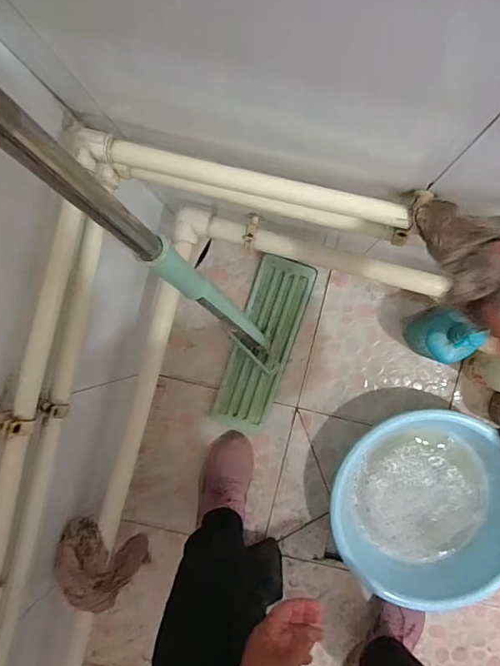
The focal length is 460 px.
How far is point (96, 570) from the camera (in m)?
0.657
